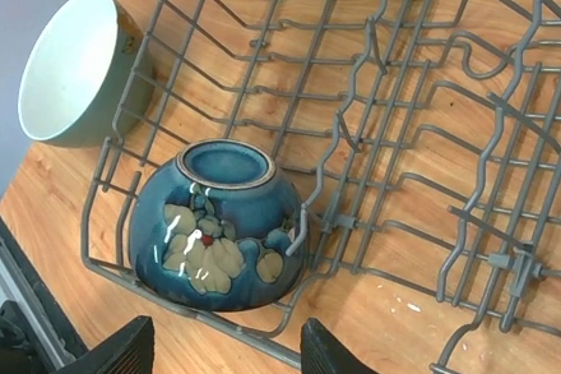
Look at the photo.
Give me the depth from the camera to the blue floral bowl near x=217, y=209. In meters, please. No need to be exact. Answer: roughly 0.31 meters
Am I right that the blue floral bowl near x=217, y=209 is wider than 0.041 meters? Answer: yes
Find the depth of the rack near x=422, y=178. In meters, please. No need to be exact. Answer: roughly 0.34 meters
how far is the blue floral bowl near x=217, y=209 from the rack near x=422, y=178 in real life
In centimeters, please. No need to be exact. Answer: roughly 13 centimeters
